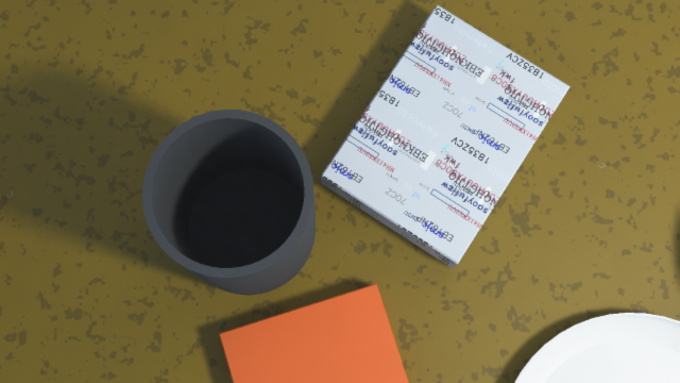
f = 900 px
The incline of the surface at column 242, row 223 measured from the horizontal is 0°.
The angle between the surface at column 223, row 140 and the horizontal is 90°.
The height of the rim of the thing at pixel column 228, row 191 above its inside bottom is 3.5 in.
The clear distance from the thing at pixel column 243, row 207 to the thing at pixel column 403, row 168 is 0.4 in.
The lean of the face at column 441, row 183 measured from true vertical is 90°.
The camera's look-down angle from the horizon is 79°.
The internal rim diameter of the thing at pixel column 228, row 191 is 2.4 in.
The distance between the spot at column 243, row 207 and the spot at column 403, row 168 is 3.2 in.
